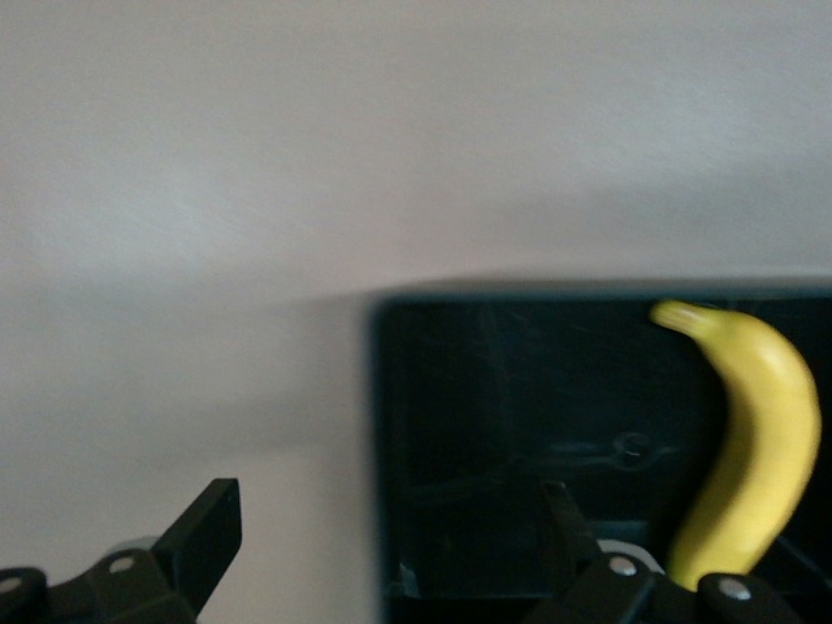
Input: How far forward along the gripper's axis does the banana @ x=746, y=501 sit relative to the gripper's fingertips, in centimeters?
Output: 12.3cm
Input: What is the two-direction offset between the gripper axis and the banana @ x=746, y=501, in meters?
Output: right 0.201m, down 0.056m
